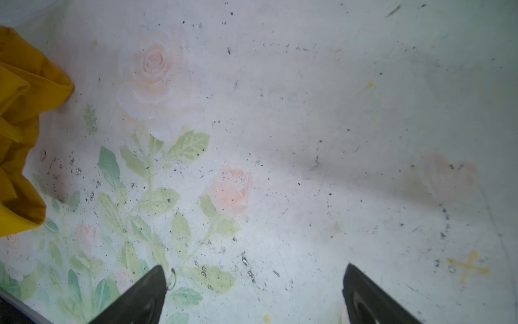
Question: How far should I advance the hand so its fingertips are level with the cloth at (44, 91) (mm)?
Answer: 160mm

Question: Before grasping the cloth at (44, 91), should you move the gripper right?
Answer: No

